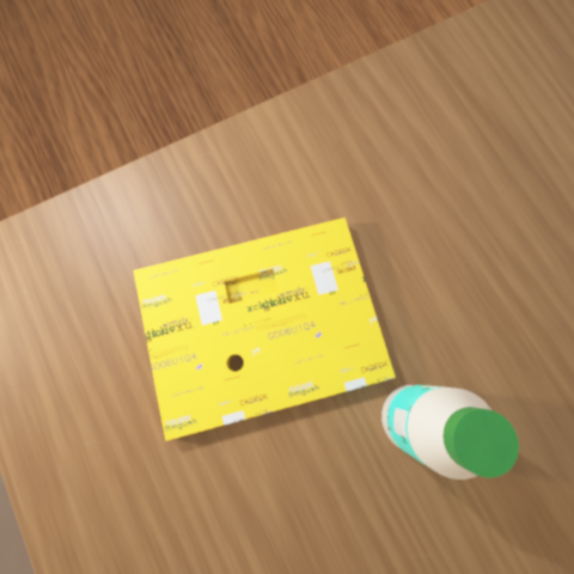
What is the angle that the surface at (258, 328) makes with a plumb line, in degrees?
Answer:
approximately 90 degrees
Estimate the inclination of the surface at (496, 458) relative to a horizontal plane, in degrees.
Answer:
approximately 0 degrees
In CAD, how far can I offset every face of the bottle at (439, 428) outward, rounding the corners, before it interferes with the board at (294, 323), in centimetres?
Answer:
approximately 1 cm
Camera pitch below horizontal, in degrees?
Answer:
approximately 78 degrees
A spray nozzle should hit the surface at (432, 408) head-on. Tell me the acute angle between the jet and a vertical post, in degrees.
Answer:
approximately 64 degrees
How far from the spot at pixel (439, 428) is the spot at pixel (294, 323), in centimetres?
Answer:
approximately 12 cm
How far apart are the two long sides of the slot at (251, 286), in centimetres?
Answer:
approximately 2 cm
